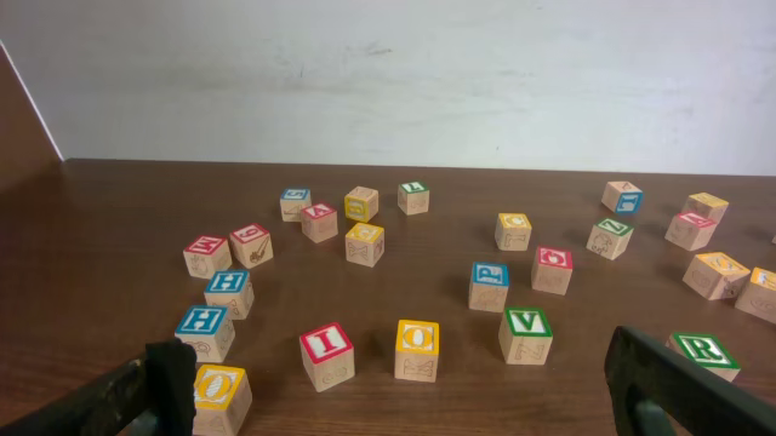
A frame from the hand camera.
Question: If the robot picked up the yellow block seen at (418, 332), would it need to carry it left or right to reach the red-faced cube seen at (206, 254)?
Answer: left

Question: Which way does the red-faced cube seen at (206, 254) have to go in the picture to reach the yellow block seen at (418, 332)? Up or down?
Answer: down

